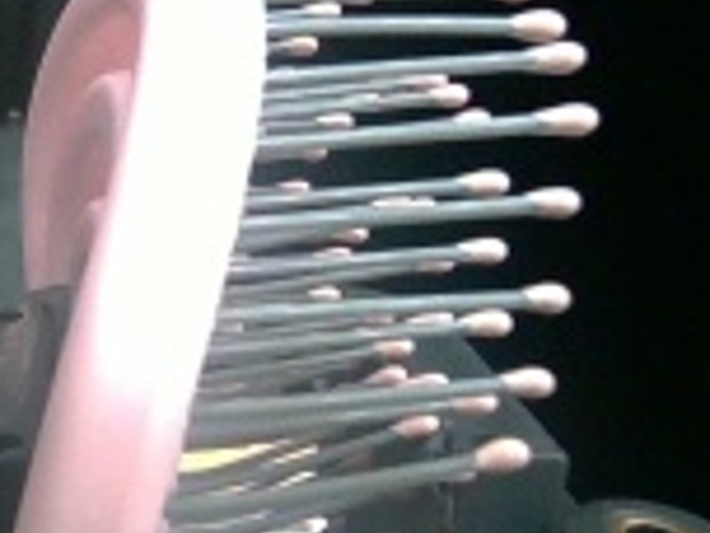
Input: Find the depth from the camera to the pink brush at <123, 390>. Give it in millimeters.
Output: Maybe 62 millimeters.
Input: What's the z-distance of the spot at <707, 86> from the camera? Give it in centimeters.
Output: About 102.6 centimeters from the camera.
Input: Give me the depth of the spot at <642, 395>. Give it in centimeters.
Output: Its depth is about 108.5 centimeters.
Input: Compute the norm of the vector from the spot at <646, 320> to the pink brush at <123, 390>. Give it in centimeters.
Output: About 105.5 centimeters.
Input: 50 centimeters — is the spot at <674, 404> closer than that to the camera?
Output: no
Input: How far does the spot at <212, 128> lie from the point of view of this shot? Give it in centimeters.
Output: That's 6.8 centimeters.
